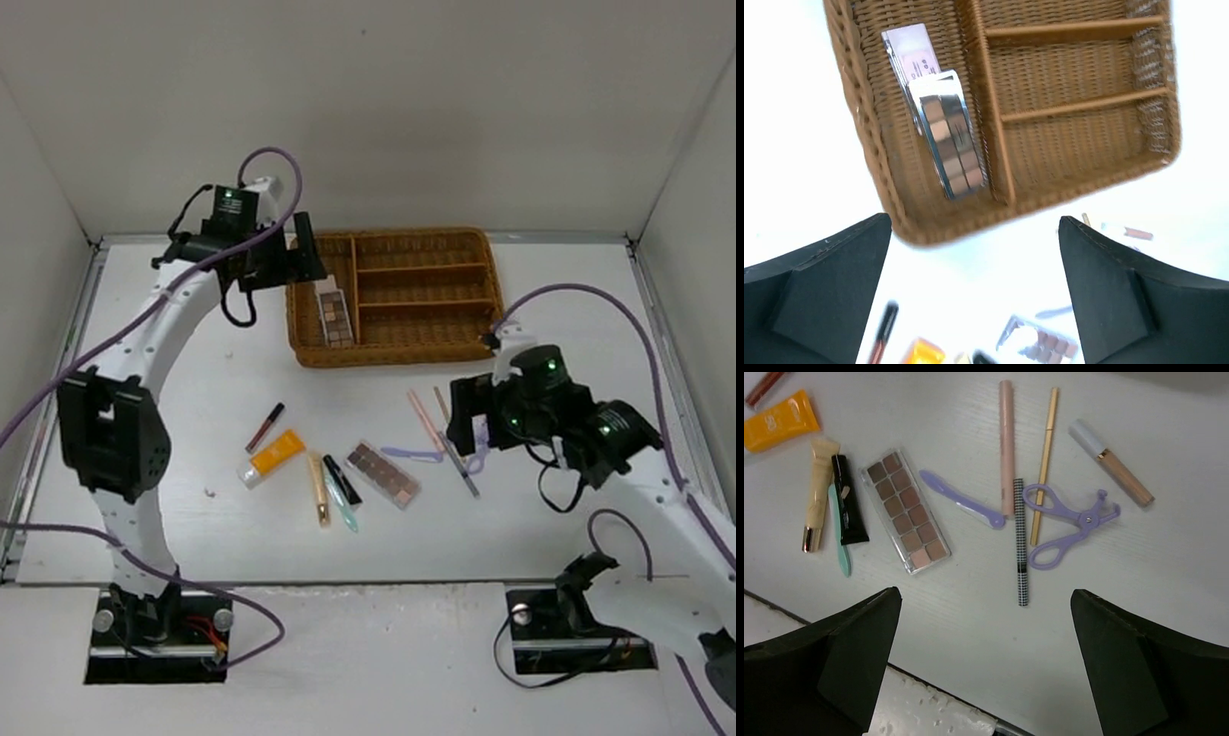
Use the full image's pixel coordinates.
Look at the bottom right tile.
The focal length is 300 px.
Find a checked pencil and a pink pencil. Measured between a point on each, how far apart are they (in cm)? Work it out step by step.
Checked pencil: pixel (1021, 542), depth ~ 30.0 cm
Pink pencil: pixel (1006, 444), depth ~ 29.2 cm
Difference in the image plane ~ 9.8 cm
Depth difference = 30.0 - 29.2 = 0.8 cm
Distance = sqrt(difference in the image plane**2 + depth difference**2) = sqrt(9.8**2 + 0.8**2) = 9.8 cm
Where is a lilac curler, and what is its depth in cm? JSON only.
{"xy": [1089, 519], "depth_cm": 27.9}
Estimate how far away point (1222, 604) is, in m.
0.279
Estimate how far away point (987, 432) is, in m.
0.302
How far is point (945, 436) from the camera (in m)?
0.310
